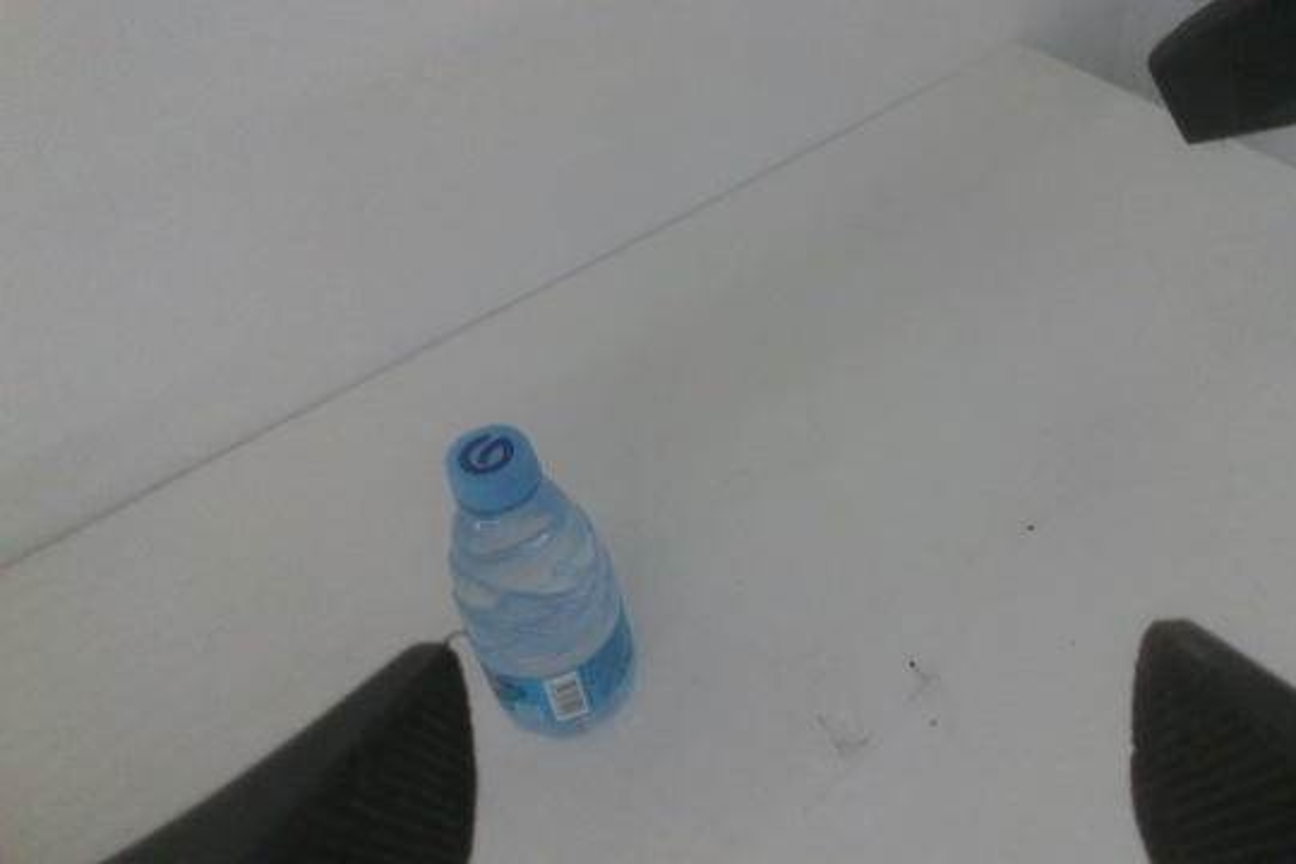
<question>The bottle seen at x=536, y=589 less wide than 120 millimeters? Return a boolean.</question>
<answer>True</answer>
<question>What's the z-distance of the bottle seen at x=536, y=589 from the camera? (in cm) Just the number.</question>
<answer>41.0</answer>
